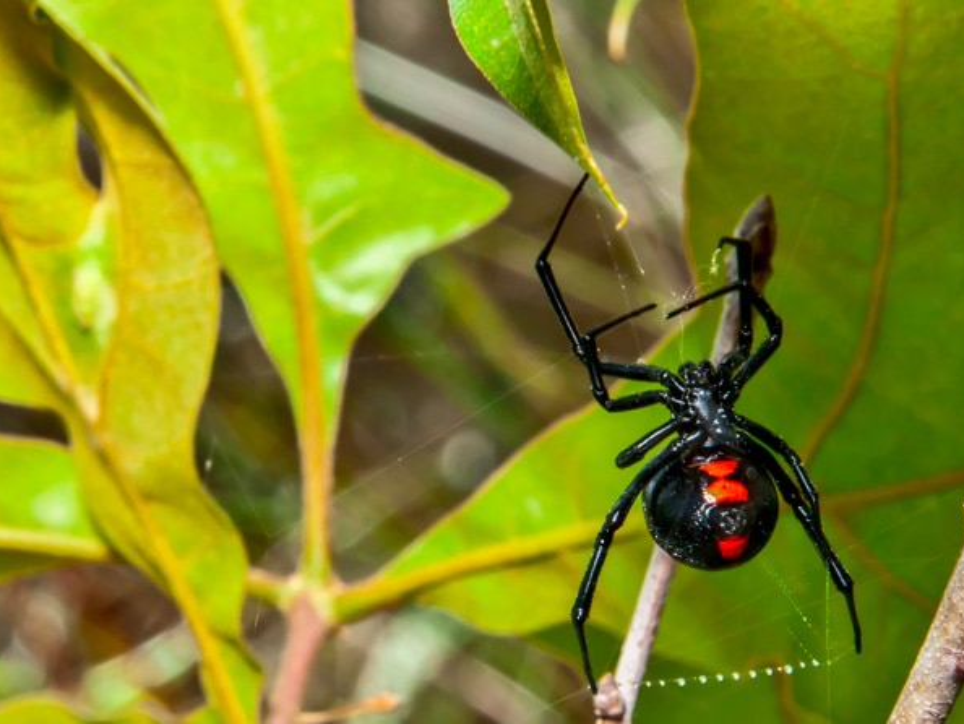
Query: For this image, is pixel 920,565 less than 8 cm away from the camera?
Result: no
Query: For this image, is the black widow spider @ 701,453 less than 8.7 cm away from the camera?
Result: no
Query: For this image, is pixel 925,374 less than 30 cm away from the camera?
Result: yes
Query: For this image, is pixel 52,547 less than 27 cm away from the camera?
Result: yes
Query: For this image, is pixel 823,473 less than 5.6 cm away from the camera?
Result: no
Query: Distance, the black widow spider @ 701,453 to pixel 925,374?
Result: 0.8 in
